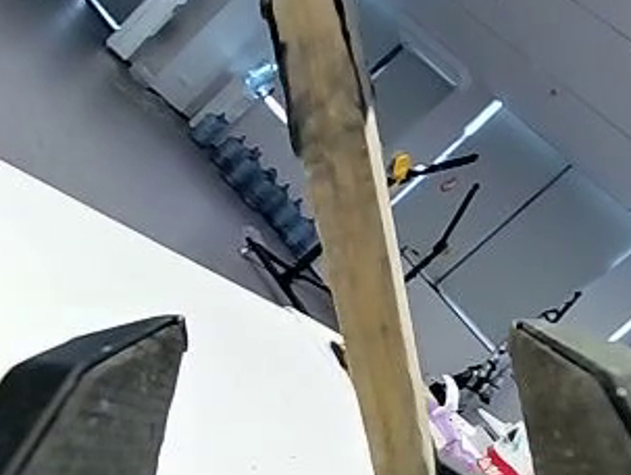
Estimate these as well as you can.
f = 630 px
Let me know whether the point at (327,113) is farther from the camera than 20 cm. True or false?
False.
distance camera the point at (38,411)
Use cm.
~6.5 cm.
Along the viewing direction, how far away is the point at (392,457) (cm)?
~11.1 cm.
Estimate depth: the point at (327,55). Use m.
~0.095 m.
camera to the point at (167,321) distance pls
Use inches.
~3.6 in.
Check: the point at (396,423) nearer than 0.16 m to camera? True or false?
True.
